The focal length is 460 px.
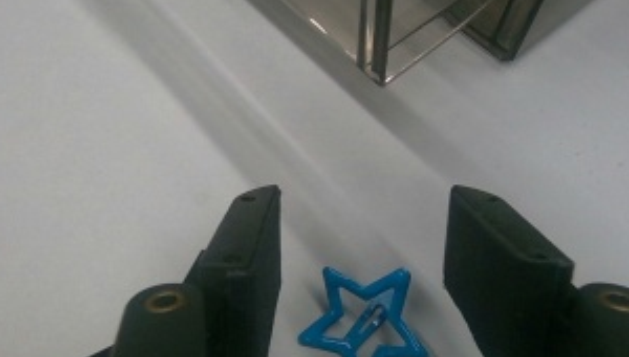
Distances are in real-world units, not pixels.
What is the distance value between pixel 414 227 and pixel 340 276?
0.085ft

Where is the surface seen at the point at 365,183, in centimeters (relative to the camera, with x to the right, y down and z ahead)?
(1.5, 0.2, 13.2)

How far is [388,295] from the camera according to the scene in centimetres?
11.4

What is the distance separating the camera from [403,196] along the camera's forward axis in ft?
0.427

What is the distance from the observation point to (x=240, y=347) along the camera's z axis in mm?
60

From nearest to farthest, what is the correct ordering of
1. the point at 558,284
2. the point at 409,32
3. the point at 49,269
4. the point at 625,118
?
the point at 558,284, the point at 409,32, the point at 49,269, the point at 625,118

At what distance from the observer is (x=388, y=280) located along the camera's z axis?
0.115 m

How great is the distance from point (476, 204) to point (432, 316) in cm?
4.2

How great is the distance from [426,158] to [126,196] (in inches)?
3.47

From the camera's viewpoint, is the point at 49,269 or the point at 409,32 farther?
the point at 49,269

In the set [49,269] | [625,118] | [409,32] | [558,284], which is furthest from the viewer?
[625,118]

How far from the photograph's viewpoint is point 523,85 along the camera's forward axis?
0.148m

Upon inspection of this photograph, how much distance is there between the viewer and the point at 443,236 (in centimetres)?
12.4

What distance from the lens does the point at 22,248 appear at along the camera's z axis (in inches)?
4.84

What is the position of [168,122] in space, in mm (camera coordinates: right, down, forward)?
(-45, -17, 143)

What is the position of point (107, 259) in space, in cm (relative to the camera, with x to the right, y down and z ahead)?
(-5.5, 2.2, 12.2)

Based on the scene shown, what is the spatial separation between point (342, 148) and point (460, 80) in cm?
4.7

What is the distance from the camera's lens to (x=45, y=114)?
145 millimetres

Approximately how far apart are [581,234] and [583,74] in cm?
5.8

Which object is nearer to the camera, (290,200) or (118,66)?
(290,200)

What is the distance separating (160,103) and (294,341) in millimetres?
85

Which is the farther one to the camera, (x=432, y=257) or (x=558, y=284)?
(x=432, y=257)

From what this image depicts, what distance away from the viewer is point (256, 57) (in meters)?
0.155
